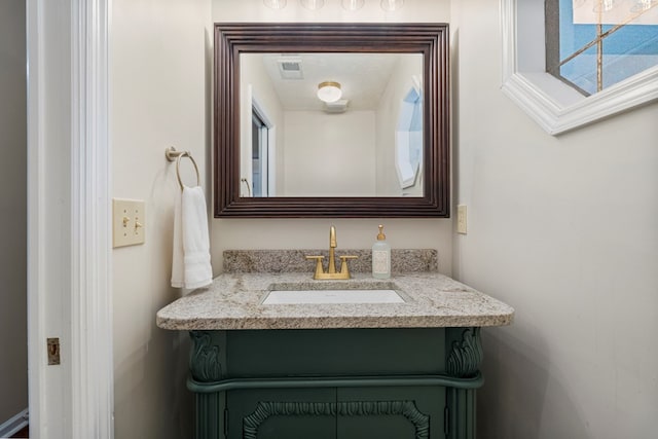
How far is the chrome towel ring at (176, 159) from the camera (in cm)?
104.9
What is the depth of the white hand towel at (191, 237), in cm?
101.2
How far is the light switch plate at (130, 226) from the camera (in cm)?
82.4
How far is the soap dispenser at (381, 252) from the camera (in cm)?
127.7
